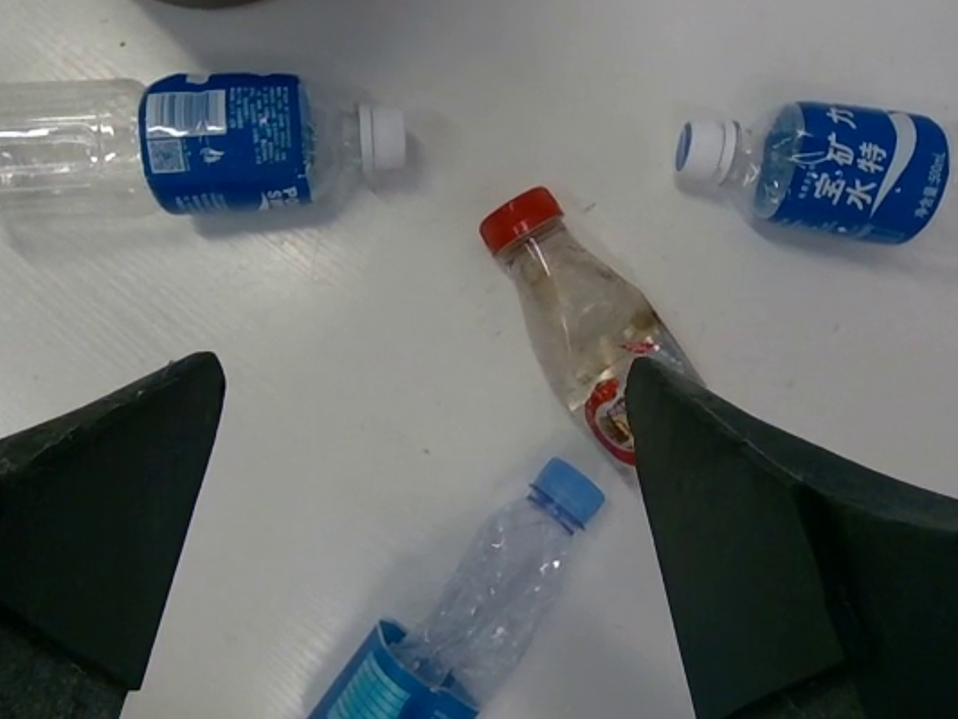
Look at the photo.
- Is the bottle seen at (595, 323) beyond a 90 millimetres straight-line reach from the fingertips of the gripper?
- yep
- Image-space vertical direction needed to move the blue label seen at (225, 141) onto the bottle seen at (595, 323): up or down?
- down
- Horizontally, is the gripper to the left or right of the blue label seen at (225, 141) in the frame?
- right
